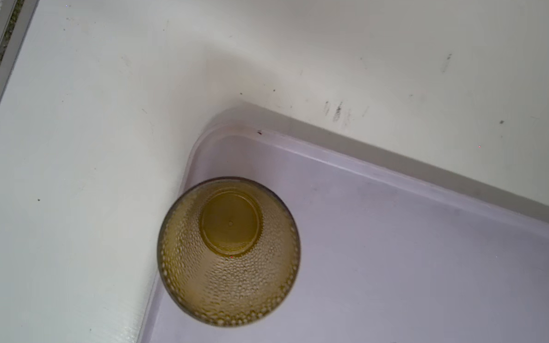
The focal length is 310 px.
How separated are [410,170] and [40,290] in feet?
0.972

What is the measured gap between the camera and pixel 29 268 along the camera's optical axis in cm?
21.6

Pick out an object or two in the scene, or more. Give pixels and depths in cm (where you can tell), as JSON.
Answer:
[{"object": "lilac tray", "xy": [417, 321], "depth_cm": 25.7}, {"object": "brown glass", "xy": [228, 251]}]

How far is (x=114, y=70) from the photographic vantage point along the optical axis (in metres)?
0.221

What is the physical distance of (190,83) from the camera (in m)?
0.229

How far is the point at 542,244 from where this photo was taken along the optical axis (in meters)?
0.268

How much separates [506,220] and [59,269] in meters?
0.345

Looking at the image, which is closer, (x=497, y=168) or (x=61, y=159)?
(x=61, y=159)

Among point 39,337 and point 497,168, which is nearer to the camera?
point 39,337

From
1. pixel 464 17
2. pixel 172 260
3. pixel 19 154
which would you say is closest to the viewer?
pixel 172 260

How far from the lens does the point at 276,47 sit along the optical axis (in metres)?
0.237

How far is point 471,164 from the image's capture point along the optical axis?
26.1cm

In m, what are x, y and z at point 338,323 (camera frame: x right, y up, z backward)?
(0.048, -0.111, -0.248)

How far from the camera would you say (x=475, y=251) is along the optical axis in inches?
10.28

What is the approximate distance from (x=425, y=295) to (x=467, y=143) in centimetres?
11.3

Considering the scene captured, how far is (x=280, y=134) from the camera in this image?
230 millimetres

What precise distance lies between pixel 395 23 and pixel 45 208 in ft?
0.966

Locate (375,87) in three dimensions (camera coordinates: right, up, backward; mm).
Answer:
(73, 59, -249)
